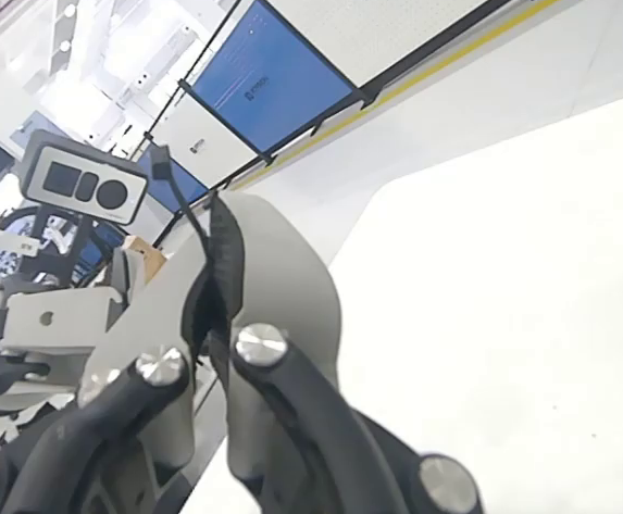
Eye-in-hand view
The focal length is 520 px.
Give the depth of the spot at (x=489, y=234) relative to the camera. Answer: Maybe 50.0 cm.
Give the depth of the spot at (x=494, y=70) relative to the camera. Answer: Maybe 224.4 cm.
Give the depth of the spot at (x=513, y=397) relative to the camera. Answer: Maybe 36.4 cm.
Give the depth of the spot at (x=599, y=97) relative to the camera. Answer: Maybe 162.6 cm.
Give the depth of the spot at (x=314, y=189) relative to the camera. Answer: Maybe 303.0 cm.
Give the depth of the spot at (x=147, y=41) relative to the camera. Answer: Maybe 559.2 cm.
